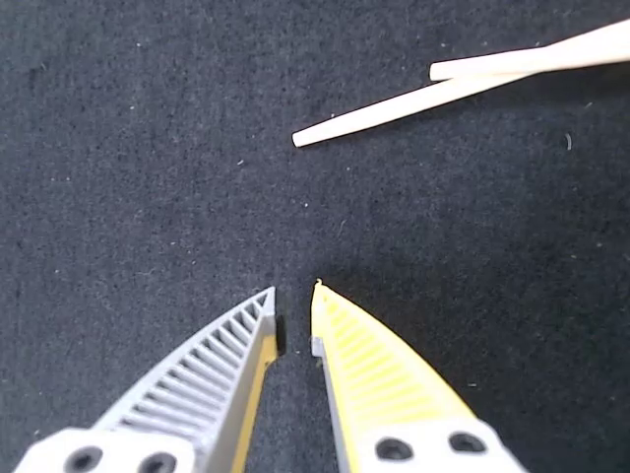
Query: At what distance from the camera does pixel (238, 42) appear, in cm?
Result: Approx. 14.1 cm
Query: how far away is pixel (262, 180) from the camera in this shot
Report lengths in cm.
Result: Approx. 13.8 cm
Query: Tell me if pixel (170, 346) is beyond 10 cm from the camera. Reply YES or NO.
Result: YES
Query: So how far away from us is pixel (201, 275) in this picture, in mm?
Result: Approx. 141 mm
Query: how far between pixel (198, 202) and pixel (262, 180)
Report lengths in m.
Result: Approx. 0.022 m
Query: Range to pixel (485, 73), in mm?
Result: Approx. 123 mm
